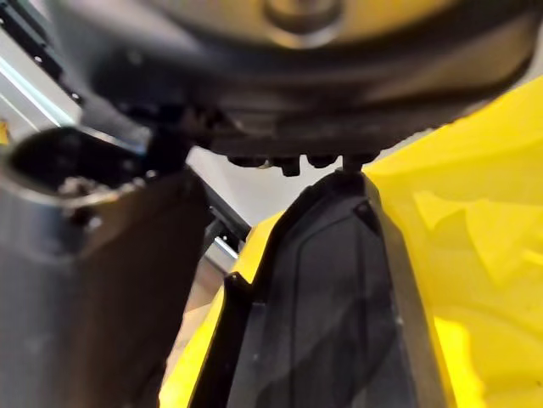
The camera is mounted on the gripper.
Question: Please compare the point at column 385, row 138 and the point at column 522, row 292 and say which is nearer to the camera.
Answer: point at column 385, row 138

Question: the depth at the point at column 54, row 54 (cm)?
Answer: 33.1

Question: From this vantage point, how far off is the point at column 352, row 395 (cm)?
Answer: 11.2

